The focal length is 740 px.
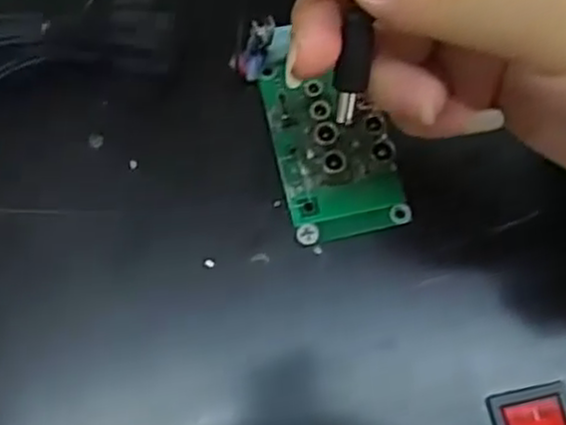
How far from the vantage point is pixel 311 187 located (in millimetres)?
258

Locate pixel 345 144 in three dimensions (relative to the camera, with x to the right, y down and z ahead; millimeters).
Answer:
(22, -24, 264)

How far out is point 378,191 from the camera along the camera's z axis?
0.26 meters

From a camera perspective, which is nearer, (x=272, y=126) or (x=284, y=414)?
(x=272, y=126)

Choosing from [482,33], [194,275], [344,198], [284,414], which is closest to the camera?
[482,33]

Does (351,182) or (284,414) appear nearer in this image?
(351,182)

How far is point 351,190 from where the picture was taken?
258mm

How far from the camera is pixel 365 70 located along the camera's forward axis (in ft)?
0.62

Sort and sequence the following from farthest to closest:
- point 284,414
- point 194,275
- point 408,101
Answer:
point 284,414 > point 194,275 > point 408,101

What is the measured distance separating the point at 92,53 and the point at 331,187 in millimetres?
96

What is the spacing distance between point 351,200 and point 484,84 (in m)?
0.06

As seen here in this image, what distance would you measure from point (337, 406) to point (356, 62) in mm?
255

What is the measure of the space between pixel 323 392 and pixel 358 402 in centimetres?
1.9

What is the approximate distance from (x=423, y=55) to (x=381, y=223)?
0.226 feet

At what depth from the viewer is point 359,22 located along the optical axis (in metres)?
0.18

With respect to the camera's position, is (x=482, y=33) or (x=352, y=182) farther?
(x=352, y=182)

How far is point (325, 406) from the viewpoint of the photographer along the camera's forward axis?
1.315 feet

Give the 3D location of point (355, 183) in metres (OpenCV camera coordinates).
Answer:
(0.025, -0.010, 0.259)

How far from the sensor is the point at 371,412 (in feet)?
1.29

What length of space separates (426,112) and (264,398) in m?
0.26

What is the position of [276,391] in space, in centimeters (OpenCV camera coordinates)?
(-0.4, 9.7, 40.5)

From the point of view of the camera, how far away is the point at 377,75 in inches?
7.48

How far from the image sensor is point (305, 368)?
400mm
